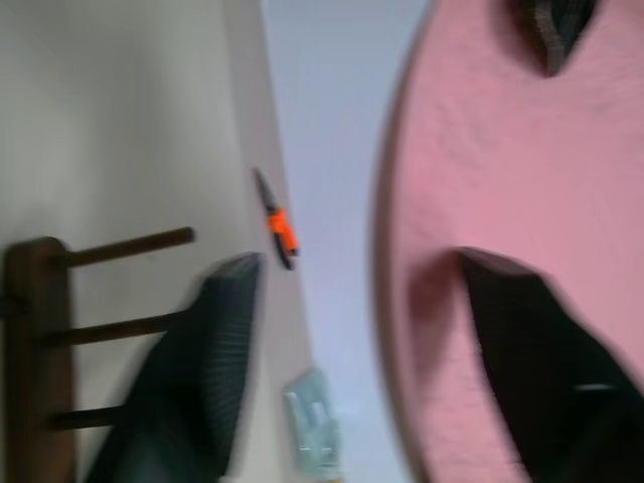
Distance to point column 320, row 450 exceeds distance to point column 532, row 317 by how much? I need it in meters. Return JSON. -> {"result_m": 0.447}
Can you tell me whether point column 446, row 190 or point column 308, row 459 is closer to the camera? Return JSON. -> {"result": "point column 446, row 190"}
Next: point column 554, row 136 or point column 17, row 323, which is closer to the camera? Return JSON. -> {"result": "point column 554, row 136"}
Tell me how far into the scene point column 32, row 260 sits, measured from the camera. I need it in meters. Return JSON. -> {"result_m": 0.188}
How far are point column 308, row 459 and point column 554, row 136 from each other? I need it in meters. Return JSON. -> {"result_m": 0.491}
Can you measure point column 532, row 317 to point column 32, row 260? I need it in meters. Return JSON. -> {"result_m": 0.211}
